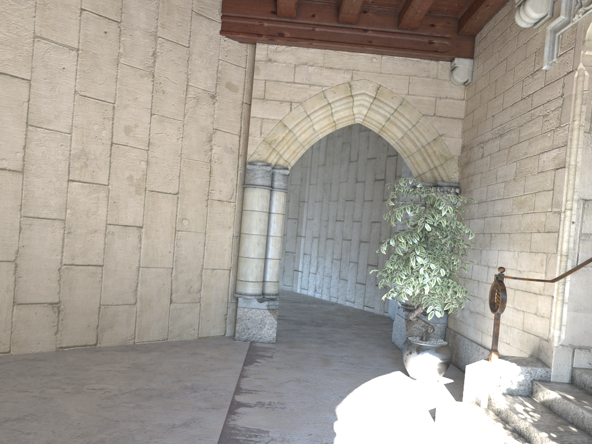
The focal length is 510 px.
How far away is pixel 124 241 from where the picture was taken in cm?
439

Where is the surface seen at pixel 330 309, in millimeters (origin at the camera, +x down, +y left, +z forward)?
(986, -532, 7921)

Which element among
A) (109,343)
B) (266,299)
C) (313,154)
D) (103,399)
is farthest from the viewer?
(313,154)

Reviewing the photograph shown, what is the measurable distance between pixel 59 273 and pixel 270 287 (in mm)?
1989

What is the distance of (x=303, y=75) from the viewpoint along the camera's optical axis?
16.6 feet

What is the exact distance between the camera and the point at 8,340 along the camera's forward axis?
3825mm

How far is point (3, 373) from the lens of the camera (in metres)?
3.38

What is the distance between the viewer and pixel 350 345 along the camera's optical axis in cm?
528

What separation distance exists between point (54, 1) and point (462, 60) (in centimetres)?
361

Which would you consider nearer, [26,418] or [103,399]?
[26,418]

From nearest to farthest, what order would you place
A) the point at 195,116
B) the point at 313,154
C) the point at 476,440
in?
the point at 476,440 < the point at 195,116 < the point at 313,154

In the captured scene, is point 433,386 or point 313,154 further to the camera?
point 313,154

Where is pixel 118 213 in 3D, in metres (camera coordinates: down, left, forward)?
(-0.27, 1.50, 4.34)

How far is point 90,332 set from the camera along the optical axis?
4.25 meters

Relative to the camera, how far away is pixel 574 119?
3.14 m

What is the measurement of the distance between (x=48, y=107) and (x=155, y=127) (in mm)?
897

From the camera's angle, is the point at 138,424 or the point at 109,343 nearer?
the point at 138,424

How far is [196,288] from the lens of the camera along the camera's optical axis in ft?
16.1

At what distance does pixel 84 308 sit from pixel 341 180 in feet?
18.6

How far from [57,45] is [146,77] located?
0.74 m

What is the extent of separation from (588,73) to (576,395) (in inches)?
75.3

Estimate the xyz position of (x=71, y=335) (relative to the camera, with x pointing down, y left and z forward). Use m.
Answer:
(0.72, 1.81, 4.14)

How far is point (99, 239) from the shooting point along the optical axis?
4.25m
